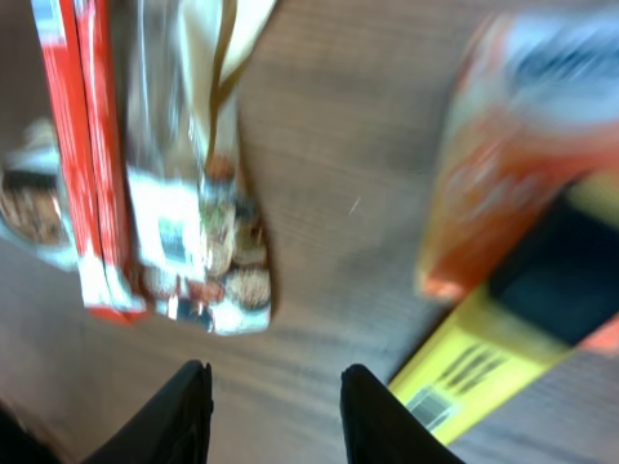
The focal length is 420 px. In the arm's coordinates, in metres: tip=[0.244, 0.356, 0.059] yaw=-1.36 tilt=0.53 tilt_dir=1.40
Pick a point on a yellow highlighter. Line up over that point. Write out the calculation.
Yellow highlighter: pixel (606, 244)
Spot straight below the gripper: (370, 287)
Error right in the image ≈ 0.059 m
Error up in the image ≈ 0.035 m
Image right, in the arm's axes = (cos(yaw), sin(yaw)) = (cos(-1.36), sin(-1.36)) = (0.209, -0.978)
Image up, in the arm's axes = (-sin(yaw), cos(yaw)) = (0.978, 0.209)
Move = error right × image right + error up × image up = 0.059 × (0.209, -0.978) + 0.035 × (0.978, 0.209) = (0.047, -0.050) m
Target = tip + move = (0.244, 0.356) + (0.047, -0.050) = (0.291, 0.306) m
Length of the move = √(0.047² + (-0.050)²) = 0.069 m
Lined up already (within 0.02 m)? 0.069 ≥ 0.02, so no
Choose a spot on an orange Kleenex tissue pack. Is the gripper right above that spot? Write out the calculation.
Orange Kleenex tissue pack: pixel (574, 103)
Spot straight below the gripper: (370, 287)
Error right in the image ≈ 0.052 m
Error up in the image ≈ 0.062 m
Image right, in the arm's axes = (cos(yaw), sin(yaw)) = (cos(-1.36), sin(-1.36)) = (0.209, -0.978)
Image up, in the arm's axes = (-sin(yaw), cos(yaw)) = (0.978, 0.209)
Move = error right × image right + error up × image up = 0.052 × (0.209, -0.978) + 0.062 × (0.978, 0.209) = (0.072, -0.038) m
Target = tip + move = (0.244, 0.356) + (0.072, -0.038) = (0.316, 0.318) m
Length of the move = √(0.072² + (-0.038)²) = 0.081 m
Lined up (within 0.02 m)? 0.081 ≥ 0.02, so no
